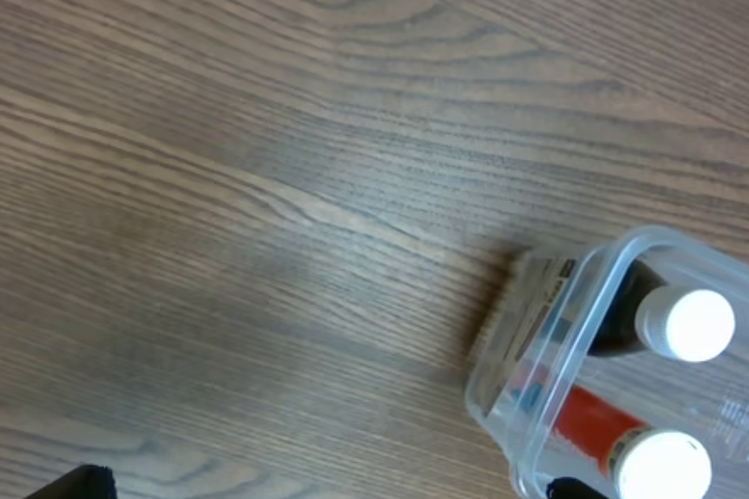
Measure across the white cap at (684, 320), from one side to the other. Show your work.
True size ≈ 2.9 cm
Opposite edges: (680, 360), (689, 288)
Size in the image = √((689 − 680)² + (360 − 288)²) = 73 px
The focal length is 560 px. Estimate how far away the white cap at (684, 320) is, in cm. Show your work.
Depth = focal length × true size ÷ size in the image = 560 × 2.9 ÷ 73 = 22.2 cm
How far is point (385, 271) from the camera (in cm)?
31.6
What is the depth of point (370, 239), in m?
0.31
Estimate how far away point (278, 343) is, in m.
0.32
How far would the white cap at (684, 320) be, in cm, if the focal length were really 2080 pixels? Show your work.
Depth = focal length × true size ÷ size in the image = 2080 × 2.9 ÷ 73 = 82.6 cm
